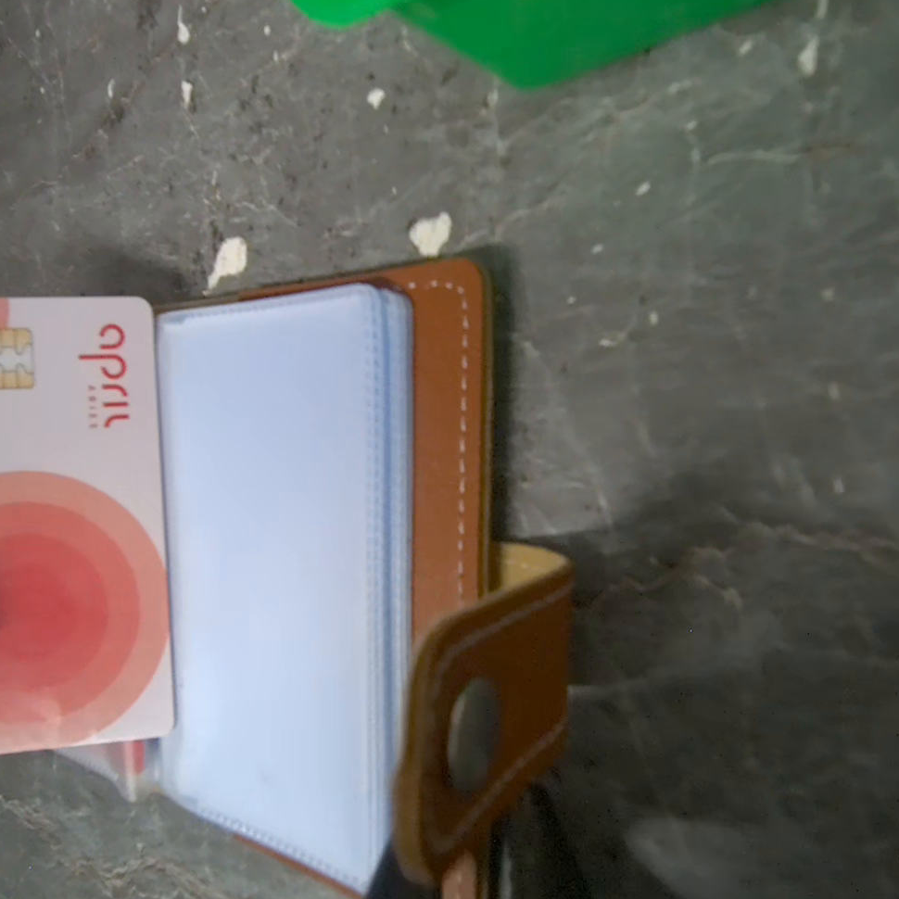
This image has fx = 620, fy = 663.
To push the red-orange circle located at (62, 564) off the nearer of the photo's left and right edges, which side of it do I poke, left or right? Answer in JSON.
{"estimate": "right"}

Suppose you stand behind the camera facing the same way. Which shoulder, right or left, is the red-orange circle farther from? Answer in JSON.
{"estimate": "right"}

